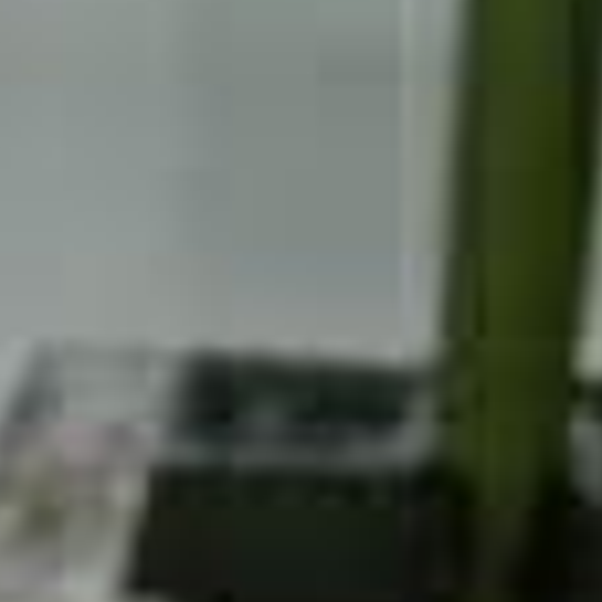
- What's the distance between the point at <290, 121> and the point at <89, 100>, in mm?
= 32
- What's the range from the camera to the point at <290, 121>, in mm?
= 256
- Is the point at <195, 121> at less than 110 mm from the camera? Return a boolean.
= false
